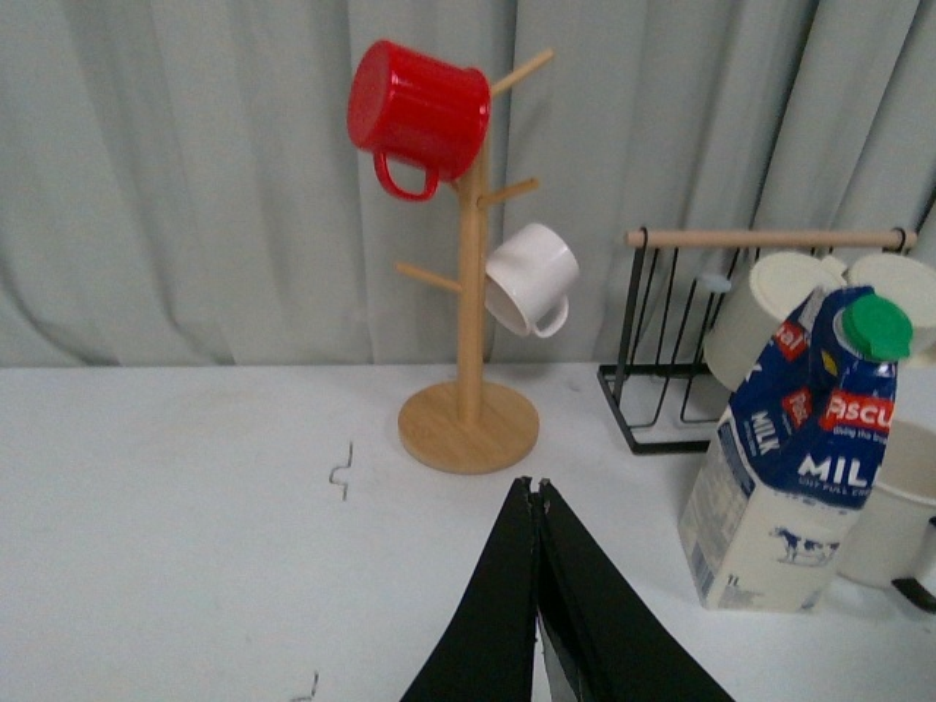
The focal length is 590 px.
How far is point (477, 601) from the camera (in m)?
0.070
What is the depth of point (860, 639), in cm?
35.7
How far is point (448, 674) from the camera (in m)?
0.060
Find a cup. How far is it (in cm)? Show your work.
Pixel: (417, 108)
Endpoints: (391, 193), (434, 59)
Size in pixels = sqrt((434 - 391)^2 + (193 - 59)^2) = 141 px
Physical size: about 8.2 cm
Distance from the camera = focal length * physical size / size in pixels = 590 * 8.2 / 141 = 34.3 cm
